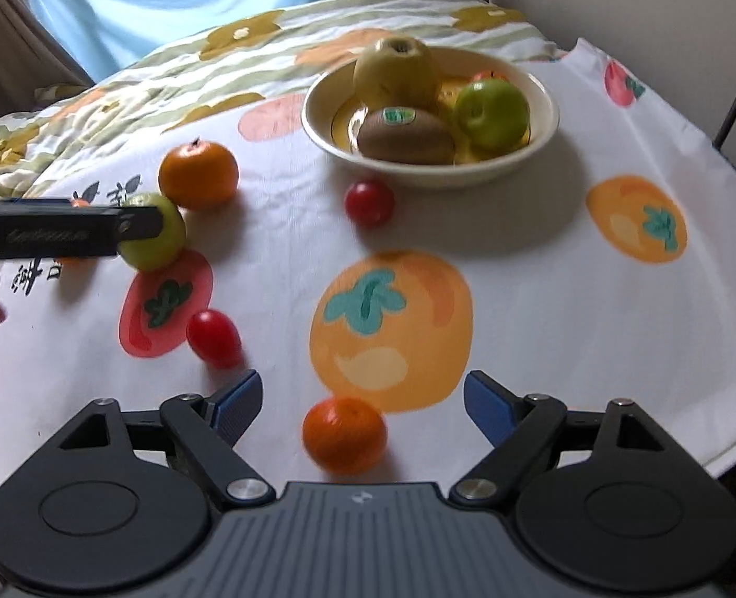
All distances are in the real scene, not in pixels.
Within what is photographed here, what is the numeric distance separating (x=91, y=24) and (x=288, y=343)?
176.6 centimetres

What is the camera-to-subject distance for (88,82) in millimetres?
1168

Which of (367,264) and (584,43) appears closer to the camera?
(367,264)

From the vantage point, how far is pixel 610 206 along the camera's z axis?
0.767 ft

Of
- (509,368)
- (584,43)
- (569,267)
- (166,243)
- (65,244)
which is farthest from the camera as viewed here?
(584,43)

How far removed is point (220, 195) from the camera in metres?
0.26

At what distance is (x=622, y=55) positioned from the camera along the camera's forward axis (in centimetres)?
66.3

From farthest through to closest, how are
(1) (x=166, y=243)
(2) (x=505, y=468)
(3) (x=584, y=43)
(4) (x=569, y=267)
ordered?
(3) (x=584, y=43), (1) (x=166, y=243), (4) (x=569, y=267), (2) (x=505, y=468)

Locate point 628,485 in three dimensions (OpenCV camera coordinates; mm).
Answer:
(46, 33, 51)

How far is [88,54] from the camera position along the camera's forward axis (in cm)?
108.7

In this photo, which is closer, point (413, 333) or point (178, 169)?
point (413, 333)

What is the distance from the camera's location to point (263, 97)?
69.8cm

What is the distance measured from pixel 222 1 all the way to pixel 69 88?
0.76 meters

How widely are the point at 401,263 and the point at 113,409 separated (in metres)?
0.18

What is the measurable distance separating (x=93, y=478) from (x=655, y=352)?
0.811 ft

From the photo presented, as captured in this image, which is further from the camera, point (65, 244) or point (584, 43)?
point (584, 43)

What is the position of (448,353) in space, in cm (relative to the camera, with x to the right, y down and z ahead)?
(4.1, 2.8, 19.7)

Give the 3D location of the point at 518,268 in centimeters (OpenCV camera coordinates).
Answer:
(8.9, -1.7, 21.7)

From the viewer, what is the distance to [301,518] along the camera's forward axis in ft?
0.17

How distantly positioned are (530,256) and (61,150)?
118.7cm

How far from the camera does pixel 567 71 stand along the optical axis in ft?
1.09

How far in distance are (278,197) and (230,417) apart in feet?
0.67

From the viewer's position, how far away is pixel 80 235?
13.1 cm
